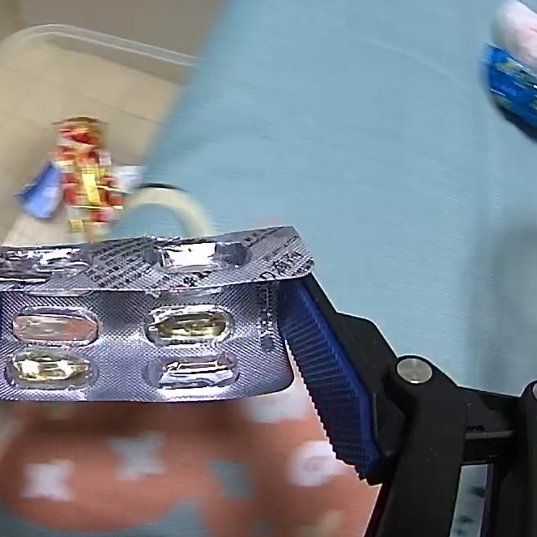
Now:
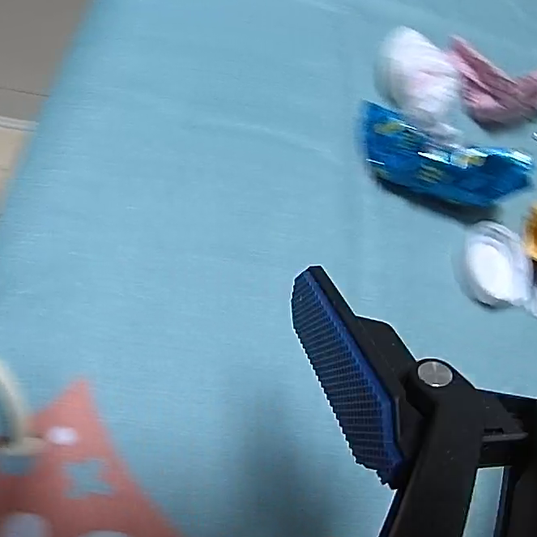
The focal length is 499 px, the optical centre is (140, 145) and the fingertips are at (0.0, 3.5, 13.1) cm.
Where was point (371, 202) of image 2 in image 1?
[493, 124]
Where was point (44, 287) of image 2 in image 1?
[231, 141]
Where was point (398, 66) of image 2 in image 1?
[512, 23]
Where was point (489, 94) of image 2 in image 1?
out of view
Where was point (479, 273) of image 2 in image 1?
out of view
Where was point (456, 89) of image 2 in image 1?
out of view
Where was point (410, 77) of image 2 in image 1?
[522, 32]
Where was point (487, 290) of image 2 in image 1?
out of view
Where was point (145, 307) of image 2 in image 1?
[318, 170]
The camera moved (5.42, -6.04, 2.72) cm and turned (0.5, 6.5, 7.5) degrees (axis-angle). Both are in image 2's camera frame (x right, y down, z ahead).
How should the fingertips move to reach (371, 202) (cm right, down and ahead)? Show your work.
In image 1: (493, 124)
Lens distortion: too large to triangulate
Depth: about 21.8 cm
Right of the camera: about 11.0 cm
Down from the camera: about 2.7 cm
Offset = (right, down, depth) - fingertips = (11.0, 2.7, 21.8) - (0.0, 3.5, 13.1) = (11.0, -0.8, 8.7) cm
Would closing now pinch that exact spot? no
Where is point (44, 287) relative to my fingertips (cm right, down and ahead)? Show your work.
In image 1: (231, 141)
Lens distortion: small
Corrected for the turn = (231, 141) rotated by (-0.5, -6.5, -7.5) degrees = (173, 137)
Parallax in y = 137 - 287 = -150 px
Pixels from centre = 137 - 145 = -8 px
Depth = (focal length * move down - pixels from centre * move ahead) / parallax = (499 * (-6.04) - (-8) * 2.72) / (-150) = (-3013.96 - (-21.76)) / (-150) = -2992.2 / (-150) = 19.9 cm
Right of the camera: about -4.0 cm
Down from the camera: about 5.9 cm
Offset = (right, down, depth) - fingertips = (-4.0, 5.9, 19.9) - (0.0, 3.5, 13.1) = (-4.0, 2.4, 6.8) cm
Would closing now pinch that exact spot? no
